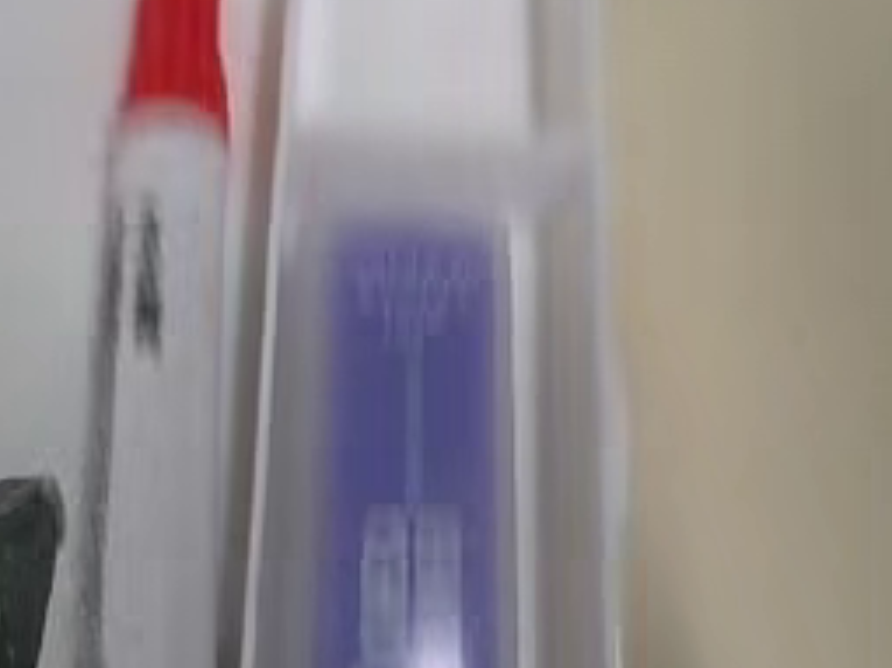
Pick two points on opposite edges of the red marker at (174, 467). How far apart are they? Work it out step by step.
True size ≈ 1.5 cm
Opposite edges: (86, 464), (222, 469)
Size in the image = √((222 − 86)² + (469 − 464)²) = 136 px
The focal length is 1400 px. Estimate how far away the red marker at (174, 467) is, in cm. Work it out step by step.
Distance from the camera = focal length × true size / size in the image = 1400 × 1.5 / 136 = 15.4 cm
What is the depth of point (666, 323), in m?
0.177
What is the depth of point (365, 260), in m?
0.159
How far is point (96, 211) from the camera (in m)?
0.170
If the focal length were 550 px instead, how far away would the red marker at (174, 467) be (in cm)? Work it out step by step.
Distance from the camera = focal length × true size / size in the image = 550 × 1.5 / 136 = 6.1 cm
